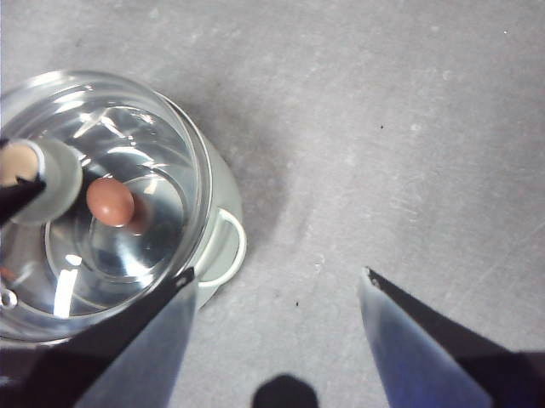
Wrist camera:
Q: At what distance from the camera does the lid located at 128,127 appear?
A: That's 38.3 cm.
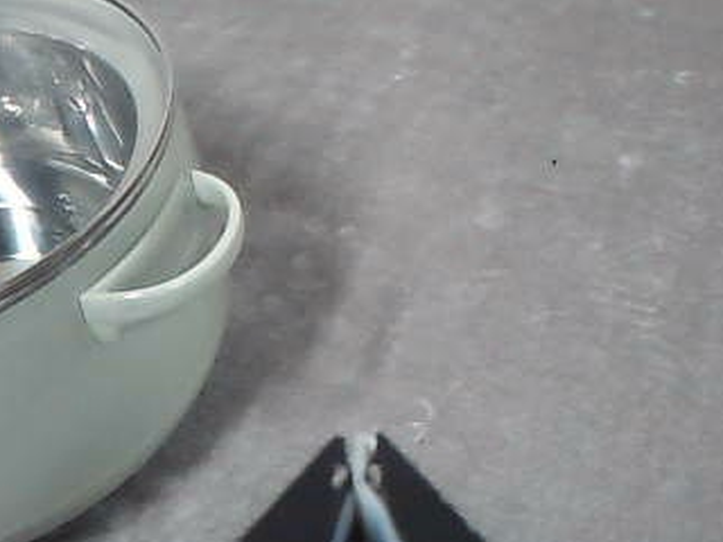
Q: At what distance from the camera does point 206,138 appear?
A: That's 59.2 cm.
